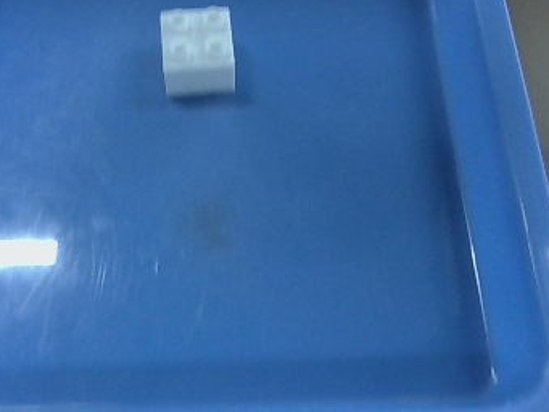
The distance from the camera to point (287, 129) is 340 mm.
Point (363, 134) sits 340 mm from the camera.
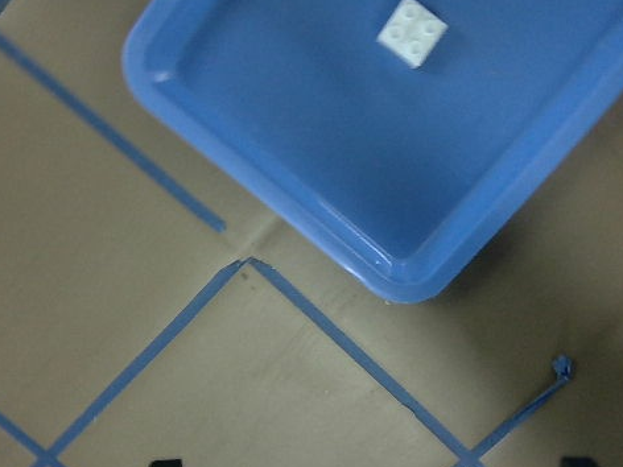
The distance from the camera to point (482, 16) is 412 mm.
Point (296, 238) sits 455 mm from the camera.
